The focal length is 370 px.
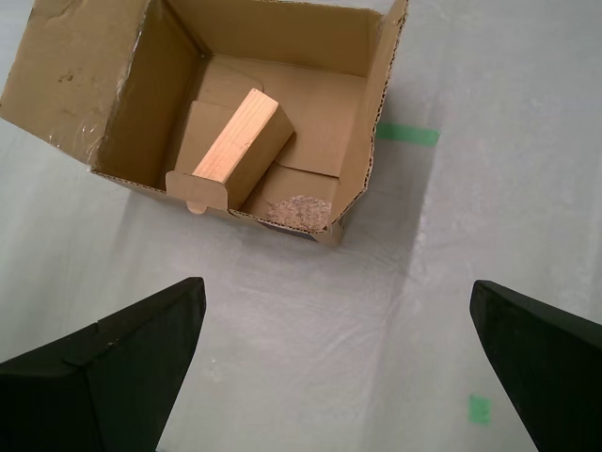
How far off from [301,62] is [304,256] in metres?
0.229

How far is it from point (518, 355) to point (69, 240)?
0.506m

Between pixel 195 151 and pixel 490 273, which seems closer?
pixel 490 273

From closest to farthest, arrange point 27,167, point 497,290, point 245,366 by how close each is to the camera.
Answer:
1. point 497,290
2. point 245,366
3. point 27,167

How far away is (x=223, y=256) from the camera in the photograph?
41.4 cm

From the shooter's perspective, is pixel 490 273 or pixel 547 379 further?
pixel 490 273

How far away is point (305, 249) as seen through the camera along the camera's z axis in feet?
1.312

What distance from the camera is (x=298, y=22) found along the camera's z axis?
1.177 ft

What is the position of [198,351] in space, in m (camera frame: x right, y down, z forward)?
(-0.119, 0.136, 0.399)

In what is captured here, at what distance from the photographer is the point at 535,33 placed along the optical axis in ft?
1.303

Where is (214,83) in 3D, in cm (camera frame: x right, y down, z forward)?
(-11.5, -18.1, 45.5)

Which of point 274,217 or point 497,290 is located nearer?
point 497,290

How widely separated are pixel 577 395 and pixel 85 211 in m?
0.512

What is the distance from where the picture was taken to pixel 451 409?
13.71 inches

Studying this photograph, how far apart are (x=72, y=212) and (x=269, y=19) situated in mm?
336

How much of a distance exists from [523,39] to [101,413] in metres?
0.497

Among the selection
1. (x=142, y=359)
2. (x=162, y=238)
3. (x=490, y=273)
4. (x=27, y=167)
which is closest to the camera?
(x=142, y=359)

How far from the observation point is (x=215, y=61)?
460 mm

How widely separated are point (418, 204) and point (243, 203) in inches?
7.59

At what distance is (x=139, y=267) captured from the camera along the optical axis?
0.429 meters

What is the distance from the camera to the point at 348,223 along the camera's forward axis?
39.4 centimetres

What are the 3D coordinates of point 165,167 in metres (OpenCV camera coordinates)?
(-0.172, -0.074, 0.442)

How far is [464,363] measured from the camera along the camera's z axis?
0.353 meters
